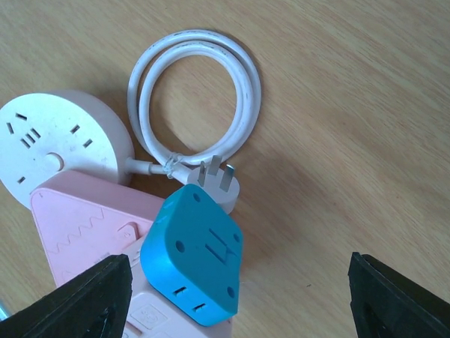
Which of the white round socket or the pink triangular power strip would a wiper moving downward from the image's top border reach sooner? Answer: The white round socket.
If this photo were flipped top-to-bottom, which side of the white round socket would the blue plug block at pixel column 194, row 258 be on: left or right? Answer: Right.
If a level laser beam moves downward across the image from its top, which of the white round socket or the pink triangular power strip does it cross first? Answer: The white round socket.
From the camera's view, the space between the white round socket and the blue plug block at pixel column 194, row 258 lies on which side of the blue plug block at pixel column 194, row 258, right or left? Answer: Left.
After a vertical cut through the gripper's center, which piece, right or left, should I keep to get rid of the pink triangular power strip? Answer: Right.
